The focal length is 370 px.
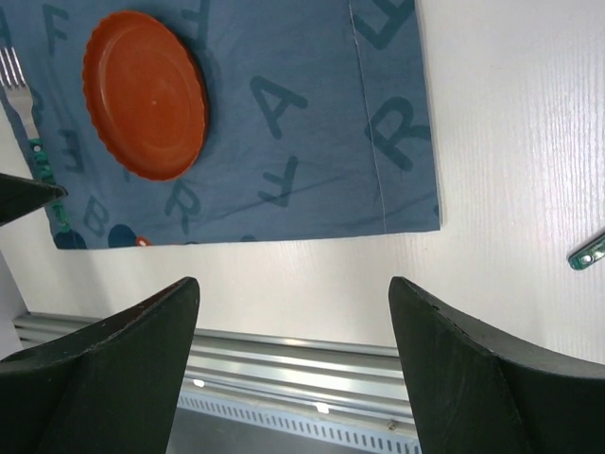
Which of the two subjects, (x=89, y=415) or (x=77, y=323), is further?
(x=77, y=323)

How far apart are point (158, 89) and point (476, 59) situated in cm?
31.6

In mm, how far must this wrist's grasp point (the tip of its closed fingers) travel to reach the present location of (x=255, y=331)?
351

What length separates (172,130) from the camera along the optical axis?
415mm

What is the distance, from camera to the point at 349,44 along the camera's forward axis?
309 mm

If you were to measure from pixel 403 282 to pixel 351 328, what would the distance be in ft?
0.96

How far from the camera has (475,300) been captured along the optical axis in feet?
1.13

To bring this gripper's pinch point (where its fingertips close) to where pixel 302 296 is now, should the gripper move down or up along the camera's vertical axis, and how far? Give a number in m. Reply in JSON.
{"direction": "down", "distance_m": 0.056}

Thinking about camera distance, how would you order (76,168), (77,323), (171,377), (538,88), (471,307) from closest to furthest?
(171,377) < (538,88) < (471,307) < (76,168) < (77,323)

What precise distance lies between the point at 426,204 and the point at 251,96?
0.20 metres

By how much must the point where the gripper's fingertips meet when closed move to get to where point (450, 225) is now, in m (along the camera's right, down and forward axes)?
(0.135, -0.024, 0.180)

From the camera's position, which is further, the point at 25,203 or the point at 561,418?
the point at 25,203

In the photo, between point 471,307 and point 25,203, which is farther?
point 25,203

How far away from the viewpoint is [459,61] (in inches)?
11.11

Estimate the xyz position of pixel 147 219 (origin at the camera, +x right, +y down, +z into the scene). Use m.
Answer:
(-0.203, -0.014, 0.485)

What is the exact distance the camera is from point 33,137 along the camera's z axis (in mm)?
527

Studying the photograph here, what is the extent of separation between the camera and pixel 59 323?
68.8 centimetres

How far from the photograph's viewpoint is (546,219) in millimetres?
296

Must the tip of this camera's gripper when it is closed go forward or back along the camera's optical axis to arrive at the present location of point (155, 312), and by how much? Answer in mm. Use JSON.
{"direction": "back", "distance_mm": 46}

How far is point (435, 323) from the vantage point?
3.91 inches

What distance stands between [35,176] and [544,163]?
0.66 metres

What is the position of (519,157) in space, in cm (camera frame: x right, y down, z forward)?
(17.0, -5.7, 28.8)

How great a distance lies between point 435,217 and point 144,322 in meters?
0.28

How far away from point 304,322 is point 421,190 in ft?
0.68

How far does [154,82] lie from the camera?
0.40 meters

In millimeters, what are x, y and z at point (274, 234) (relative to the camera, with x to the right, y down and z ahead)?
(-31, 4, 408)

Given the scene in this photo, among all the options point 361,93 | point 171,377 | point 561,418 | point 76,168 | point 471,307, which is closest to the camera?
point 561,418
